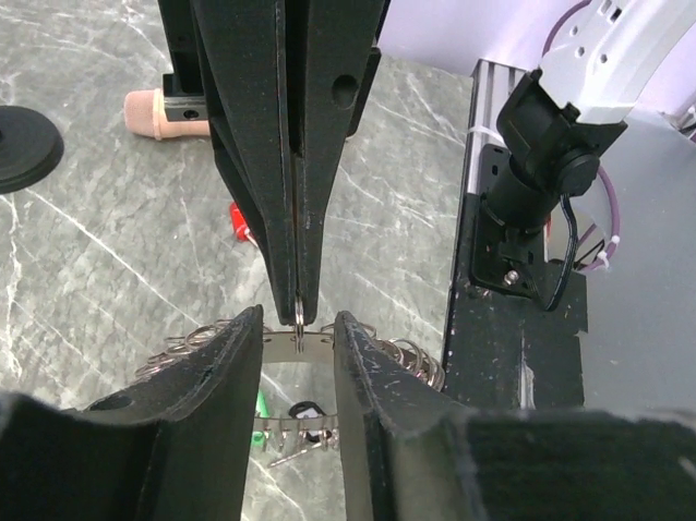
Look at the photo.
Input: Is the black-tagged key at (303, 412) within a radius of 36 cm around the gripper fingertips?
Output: yep
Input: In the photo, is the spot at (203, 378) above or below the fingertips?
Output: below
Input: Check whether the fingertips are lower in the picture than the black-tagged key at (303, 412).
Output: nope
